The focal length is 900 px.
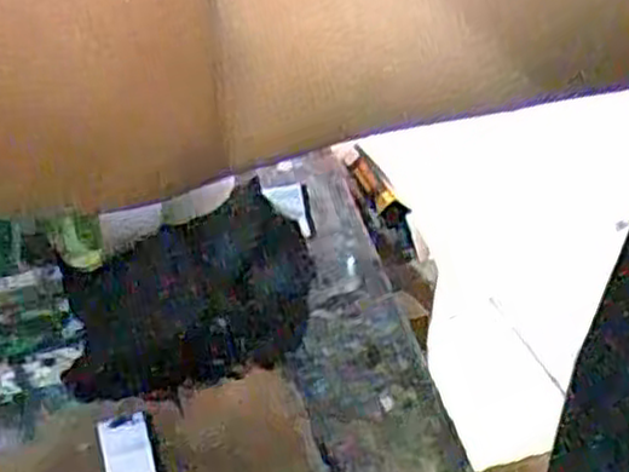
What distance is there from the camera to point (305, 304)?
57.0 cm

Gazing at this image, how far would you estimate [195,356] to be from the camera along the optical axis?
0.548 m

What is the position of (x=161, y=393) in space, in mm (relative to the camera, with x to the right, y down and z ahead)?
(-91, 94, 531)

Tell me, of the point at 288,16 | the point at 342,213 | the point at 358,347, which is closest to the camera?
the point at 288,16

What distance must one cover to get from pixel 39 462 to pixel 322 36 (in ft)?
1.084

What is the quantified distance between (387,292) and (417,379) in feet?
0.220

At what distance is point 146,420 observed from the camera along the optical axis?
51.6 centimetres

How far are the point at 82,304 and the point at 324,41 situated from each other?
31.8 cm

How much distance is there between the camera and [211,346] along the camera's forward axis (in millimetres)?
551

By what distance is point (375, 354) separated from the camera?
1.811 ft

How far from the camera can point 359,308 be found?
0.574 m

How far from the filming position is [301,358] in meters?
0.546

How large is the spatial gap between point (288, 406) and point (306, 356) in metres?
0.034

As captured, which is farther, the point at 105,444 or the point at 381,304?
the point at 381,304

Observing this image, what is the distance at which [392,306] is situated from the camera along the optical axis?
0.578m

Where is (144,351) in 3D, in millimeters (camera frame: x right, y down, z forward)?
(-105, 72, 554)

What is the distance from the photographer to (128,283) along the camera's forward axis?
0.573 m

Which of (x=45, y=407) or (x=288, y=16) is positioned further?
(x=45, y=407)

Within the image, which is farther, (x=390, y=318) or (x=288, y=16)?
(x=390, y=318)

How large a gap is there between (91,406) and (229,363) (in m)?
0.085

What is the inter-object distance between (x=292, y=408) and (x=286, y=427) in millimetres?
12

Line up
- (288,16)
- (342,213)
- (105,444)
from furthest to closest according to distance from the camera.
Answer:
(342,213) → (105,444) → (288,16)

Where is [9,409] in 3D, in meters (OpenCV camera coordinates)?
(-0.182, 0.104, 0.529)
